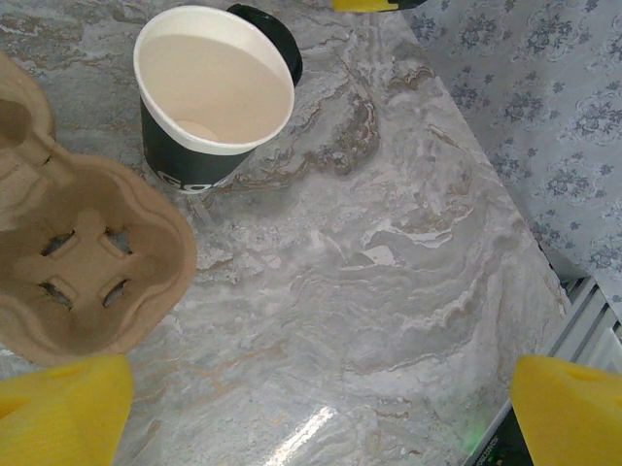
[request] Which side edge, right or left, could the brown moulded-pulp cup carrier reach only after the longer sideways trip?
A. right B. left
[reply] A
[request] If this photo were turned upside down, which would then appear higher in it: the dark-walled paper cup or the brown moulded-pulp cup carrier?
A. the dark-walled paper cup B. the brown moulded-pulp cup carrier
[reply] B
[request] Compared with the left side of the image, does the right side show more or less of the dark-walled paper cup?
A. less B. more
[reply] A
